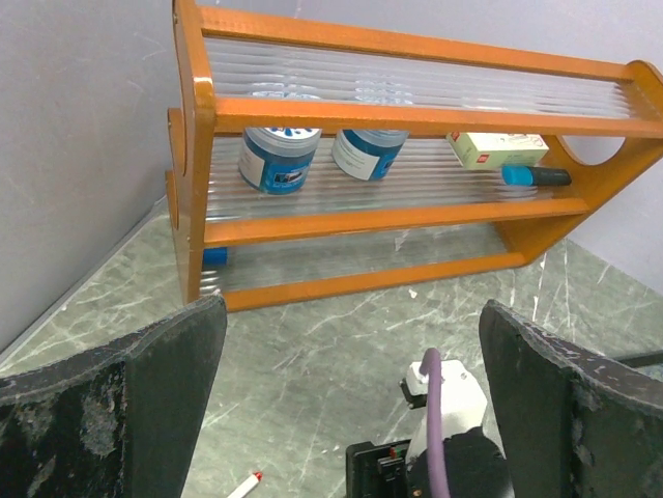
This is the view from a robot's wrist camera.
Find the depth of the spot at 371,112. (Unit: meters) 0.305 m
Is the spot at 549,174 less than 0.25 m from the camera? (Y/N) N
